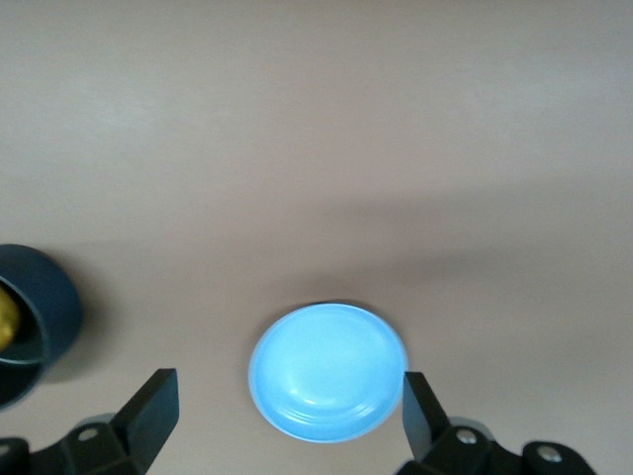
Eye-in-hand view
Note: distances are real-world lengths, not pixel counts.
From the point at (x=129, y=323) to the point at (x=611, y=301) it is 63.7 centimeters.
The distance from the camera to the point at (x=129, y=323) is 47.8 centimeters.
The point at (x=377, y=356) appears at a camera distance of 49.6 centimeters.
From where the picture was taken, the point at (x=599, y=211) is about 48.7 centimeters away.
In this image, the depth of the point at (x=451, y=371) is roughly 52.0 centimeters.
